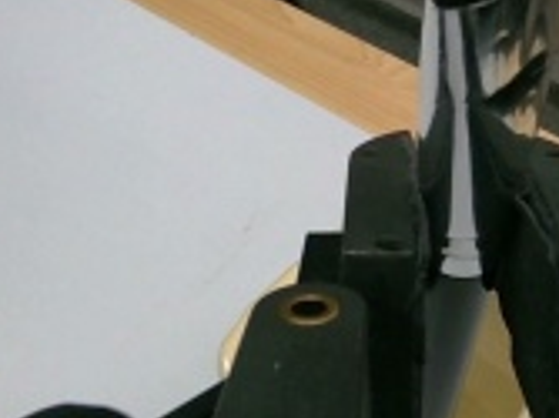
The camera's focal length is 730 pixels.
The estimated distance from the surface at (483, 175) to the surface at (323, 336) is 3 centimetres.
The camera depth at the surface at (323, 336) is 7 centimetres.
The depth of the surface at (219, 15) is 55 centimetres.
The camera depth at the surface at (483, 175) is 9 centimetres.
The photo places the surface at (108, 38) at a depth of 49 centimetres.
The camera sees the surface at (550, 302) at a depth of 7 centimetres.
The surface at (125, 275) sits 35 centimetres from the camera.
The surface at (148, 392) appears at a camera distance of 31 centimetres.
